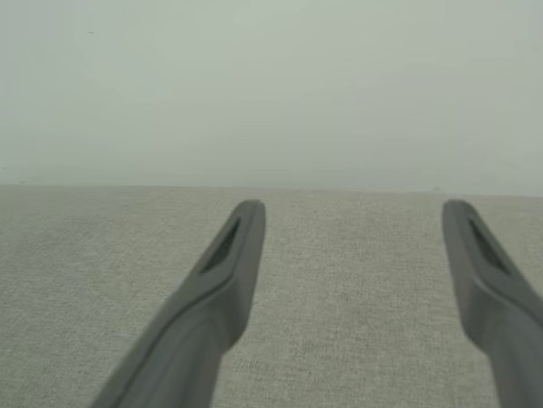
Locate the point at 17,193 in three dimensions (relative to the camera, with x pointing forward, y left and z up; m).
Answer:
(0.633, 0.328, 0.015)

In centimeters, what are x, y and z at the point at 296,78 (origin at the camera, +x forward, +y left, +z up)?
(62.8, -3.5, 17.8)

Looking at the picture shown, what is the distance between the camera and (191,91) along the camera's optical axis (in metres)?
0.686

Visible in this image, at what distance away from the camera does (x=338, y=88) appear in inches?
24.24

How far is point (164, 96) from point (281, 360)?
51.6 centimetres

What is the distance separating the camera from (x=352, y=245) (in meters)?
0.394

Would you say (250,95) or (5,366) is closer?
(5,366)

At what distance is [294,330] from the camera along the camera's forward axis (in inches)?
12.42

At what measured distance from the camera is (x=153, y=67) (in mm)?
686

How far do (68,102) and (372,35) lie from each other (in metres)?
0.499

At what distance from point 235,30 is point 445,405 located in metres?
0.539

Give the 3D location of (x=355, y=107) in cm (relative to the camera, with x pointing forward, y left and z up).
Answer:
(62.1, -12.0, 13.9)

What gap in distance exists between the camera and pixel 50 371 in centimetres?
32.1

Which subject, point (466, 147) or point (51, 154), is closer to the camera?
point (466, 147)

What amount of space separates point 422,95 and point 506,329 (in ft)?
1.860

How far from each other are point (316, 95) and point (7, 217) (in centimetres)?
40.3

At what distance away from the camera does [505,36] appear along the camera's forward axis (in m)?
0.514

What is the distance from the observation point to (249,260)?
95 millimetres

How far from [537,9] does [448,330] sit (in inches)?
17.05

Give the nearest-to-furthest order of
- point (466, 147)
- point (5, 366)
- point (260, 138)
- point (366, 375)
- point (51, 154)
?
point (366, 375)
point (5, 366)
point (466, 147)
point (260, 138)
point (51, 154)

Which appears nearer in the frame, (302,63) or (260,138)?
(302,63)

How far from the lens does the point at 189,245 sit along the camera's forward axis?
1.405ft

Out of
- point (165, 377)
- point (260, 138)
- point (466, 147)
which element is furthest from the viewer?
point (260, 138)
